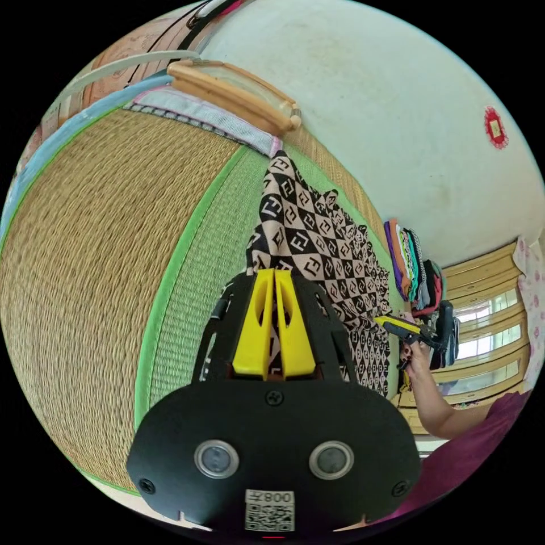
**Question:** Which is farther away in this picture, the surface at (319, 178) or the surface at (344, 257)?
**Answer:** The surface at (319, 178)

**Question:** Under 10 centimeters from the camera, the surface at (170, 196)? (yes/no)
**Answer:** No

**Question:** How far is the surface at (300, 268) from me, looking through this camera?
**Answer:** 22.1 centimeters

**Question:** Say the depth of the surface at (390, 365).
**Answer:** 48.8 centimeters

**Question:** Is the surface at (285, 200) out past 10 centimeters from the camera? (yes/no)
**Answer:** Yes

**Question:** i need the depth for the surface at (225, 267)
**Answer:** 19.0 centimeters

